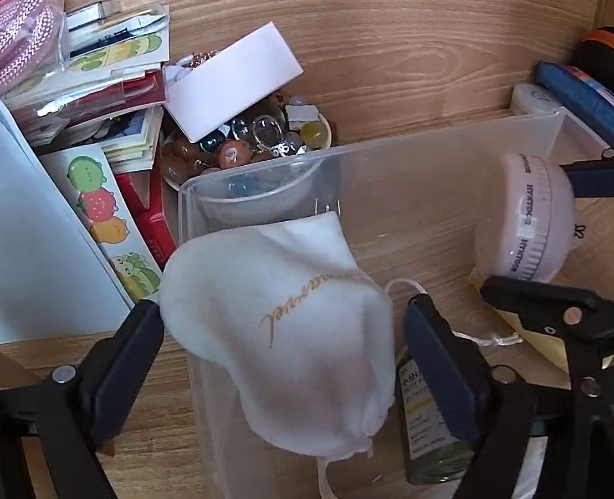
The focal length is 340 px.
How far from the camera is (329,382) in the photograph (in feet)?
0.339

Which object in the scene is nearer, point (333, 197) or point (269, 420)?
point (269, 420)

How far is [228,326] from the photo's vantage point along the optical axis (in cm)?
10.2

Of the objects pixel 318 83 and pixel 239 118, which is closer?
pixel 239 118

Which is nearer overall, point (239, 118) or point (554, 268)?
point (554, 268)

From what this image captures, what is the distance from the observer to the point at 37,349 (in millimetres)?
167

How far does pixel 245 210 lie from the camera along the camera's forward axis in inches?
6.79

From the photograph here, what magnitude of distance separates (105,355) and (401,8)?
0.287 meters

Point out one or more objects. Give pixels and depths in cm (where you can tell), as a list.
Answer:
- white drawstring pouch [285, 326]: 10.7 cm
- pink cord [13, 31]
- green bottle [428, 431]
- clear plastic bin [395, 147]
- white box [232, 78]: 15.4 cm

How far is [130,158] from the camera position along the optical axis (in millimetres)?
132

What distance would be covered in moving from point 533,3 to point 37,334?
1.711 feet

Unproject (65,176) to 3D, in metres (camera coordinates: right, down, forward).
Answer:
(-0.104, -0.029, 0.118)

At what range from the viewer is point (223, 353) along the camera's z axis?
97 mm

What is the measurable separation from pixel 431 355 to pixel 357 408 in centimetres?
3.0

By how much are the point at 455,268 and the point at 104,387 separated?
19.3 cm

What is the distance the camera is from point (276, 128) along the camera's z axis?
0.187 metres

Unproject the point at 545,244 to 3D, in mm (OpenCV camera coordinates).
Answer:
(95, 1, 112)

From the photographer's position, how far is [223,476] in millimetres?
75
